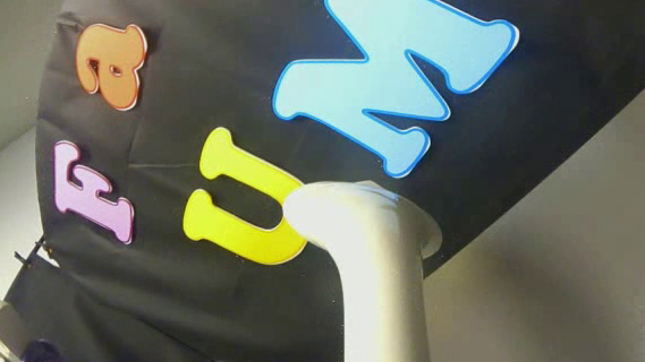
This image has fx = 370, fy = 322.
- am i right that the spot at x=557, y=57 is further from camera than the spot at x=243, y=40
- No.
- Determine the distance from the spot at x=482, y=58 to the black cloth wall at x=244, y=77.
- 399 mm.
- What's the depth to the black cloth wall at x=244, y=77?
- 639 mm.
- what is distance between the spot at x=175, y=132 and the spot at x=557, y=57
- 721 mm.
